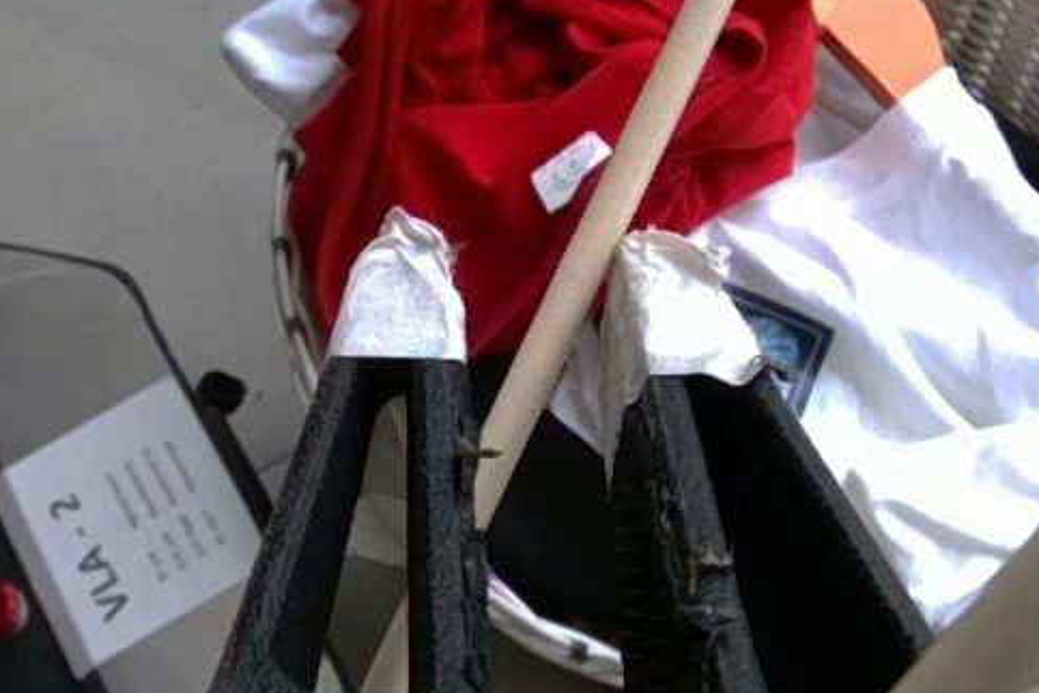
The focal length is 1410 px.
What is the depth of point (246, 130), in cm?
97.0
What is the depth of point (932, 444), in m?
0.489
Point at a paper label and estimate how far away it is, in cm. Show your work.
Location: (125, 517)
Edges: (30, 579), (224, 469)
Apparent span = √((224 − 30)² + (579 − 469)²) = 223 px
Actual span ≈ 9.7 cm
Distance = focal length × actual span ÷ apparent span = 1410 × 9.7 ÷ 223 = 61.3 cm
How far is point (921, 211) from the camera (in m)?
0.539
